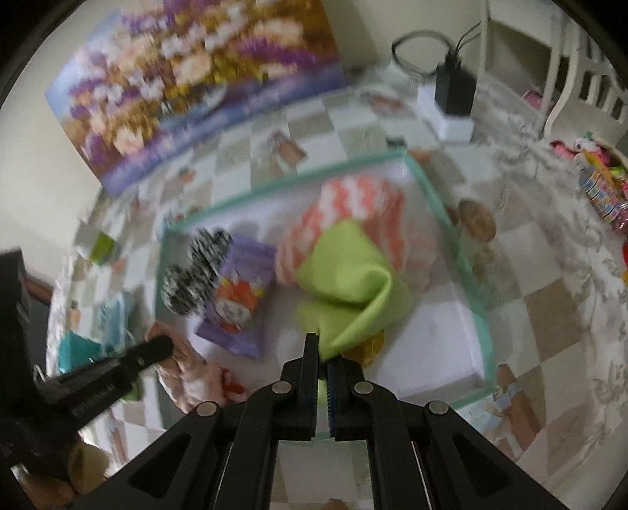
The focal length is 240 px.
Relative to the camera, point (x=489, y=250) sits at a depth of 18.9 cm.
The z-distance from the camera to point (x=520, y=350) is 15.1 cm.
Of the pair point (x=323, y=446) and point (x=276, y=84), the one farther out is point (x=276, y=84).
The camera sees point (x=331, y=149) at a depth of 27.5 cm.
The camera is separated from point (x=473, y=359) by 15.8 cm.
The estimated depth of point (x=413, y=198) from the camera is 22.0 cm.
Going straight from point (x=489, y=250) to point (x=473, y=359) covers 10.5 cm.
